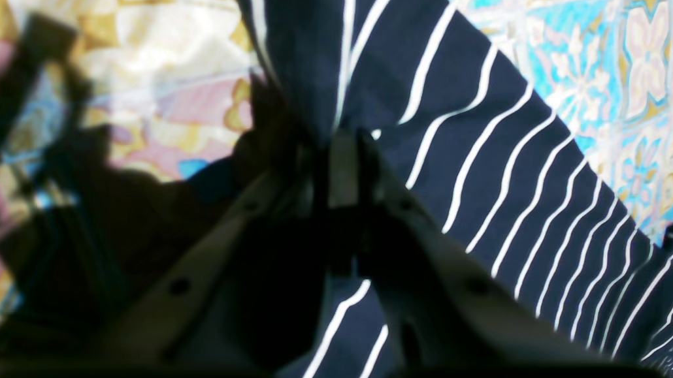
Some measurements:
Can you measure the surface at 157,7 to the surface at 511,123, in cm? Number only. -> 14.9
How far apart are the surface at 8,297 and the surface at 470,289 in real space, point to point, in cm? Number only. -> 10.4
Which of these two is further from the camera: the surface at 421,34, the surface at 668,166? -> surface at 668,166
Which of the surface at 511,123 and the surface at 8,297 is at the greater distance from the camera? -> surface at 511,123
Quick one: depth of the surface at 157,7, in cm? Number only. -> 8.7
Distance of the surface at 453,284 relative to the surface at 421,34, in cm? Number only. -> 9.8
